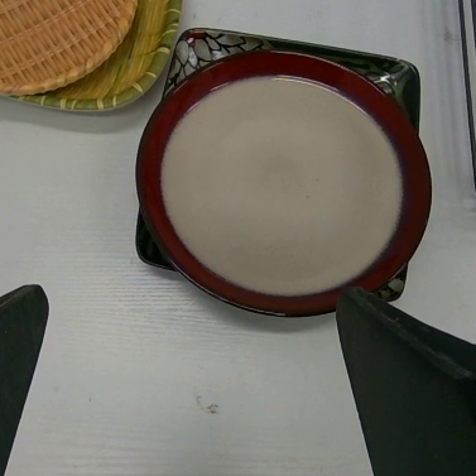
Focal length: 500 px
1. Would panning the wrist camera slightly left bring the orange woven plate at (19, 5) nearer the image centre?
Yes
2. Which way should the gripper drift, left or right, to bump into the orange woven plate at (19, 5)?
Left
